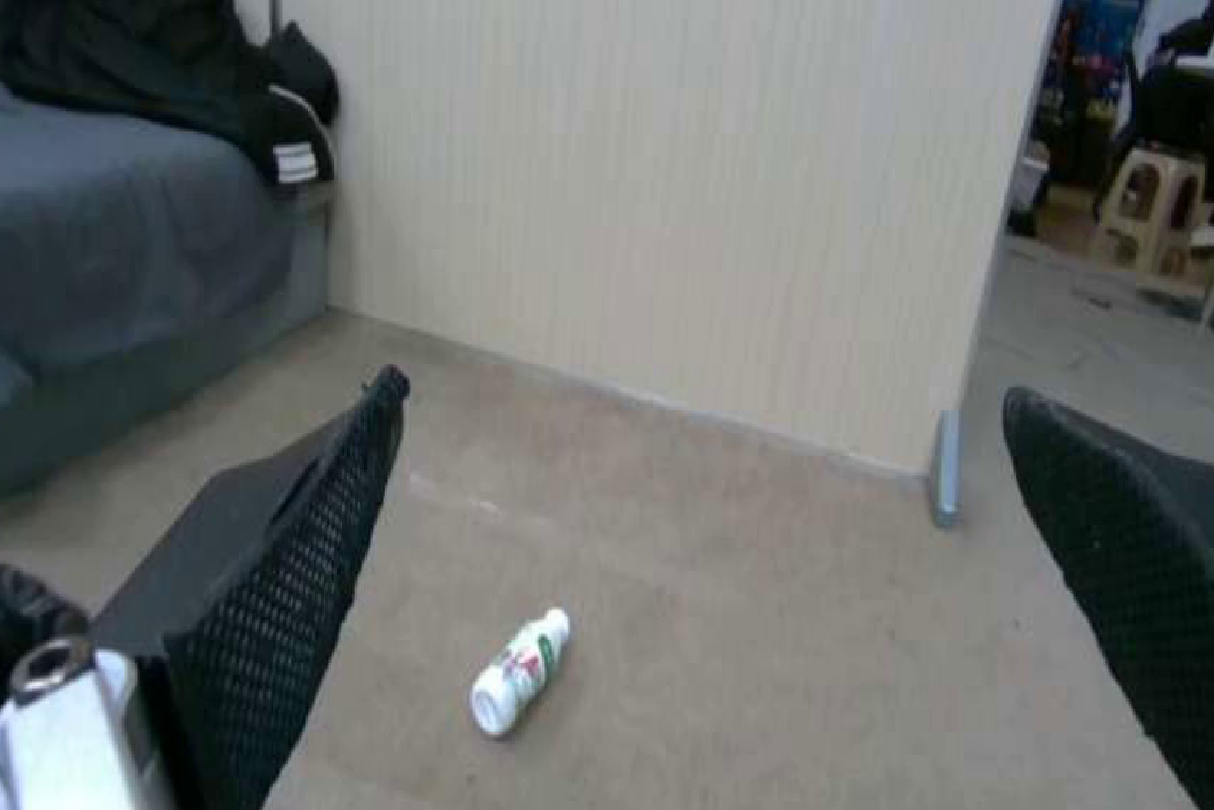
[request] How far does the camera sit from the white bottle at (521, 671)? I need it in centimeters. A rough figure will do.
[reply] 71 cm or so.
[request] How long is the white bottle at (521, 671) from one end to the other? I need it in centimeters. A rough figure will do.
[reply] Looks like 14 cm.
